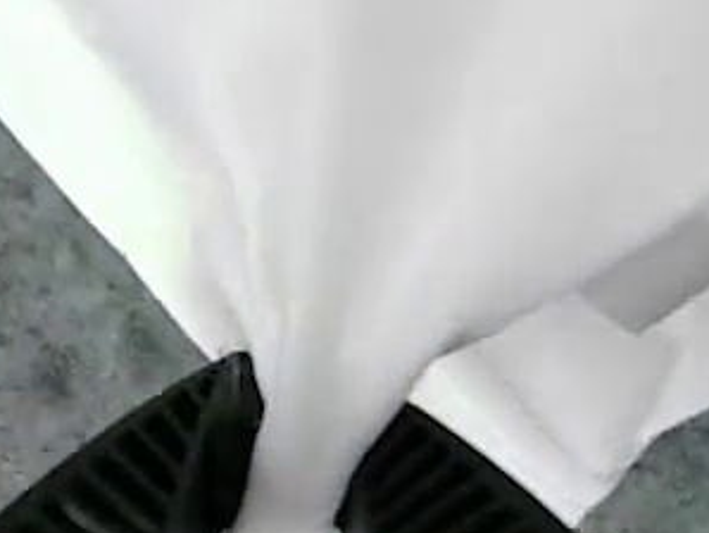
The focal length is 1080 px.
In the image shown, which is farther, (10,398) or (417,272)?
(10,398)

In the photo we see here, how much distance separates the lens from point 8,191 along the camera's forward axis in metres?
0.164

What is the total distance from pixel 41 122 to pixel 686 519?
0.398ft

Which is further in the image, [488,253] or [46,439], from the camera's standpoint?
[46,439]

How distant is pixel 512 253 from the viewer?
130 millimetres

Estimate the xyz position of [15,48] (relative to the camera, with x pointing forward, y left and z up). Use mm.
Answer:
(151, 48, 31)

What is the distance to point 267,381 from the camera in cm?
12.6

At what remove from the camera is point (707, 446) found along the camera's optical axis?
177 millimetres

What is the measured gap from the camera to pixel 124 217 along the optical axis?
0.525ft

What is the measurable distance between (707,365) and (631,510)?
0.037m

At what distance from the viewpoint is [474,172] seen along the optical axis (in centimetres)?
12.8

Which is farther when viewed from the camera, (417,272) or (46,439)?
(46,439)

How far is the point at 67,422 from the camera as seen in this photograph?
0.180 metres

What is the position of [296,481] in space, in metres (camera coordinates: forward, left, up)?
(0.122, 0.007, -0.024)

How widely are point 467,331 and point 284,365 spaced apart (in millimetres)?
22

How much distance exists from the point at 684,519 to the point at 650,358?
4.1 cm

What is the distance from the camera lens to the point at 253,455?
0.125m

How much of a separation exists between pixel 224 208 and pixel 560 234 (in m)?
0.048

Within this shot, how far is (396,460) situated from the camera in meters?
0.115

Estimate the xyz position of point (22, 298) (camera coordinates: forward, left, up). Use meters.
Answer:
(0.171, 0.053, -0.005)
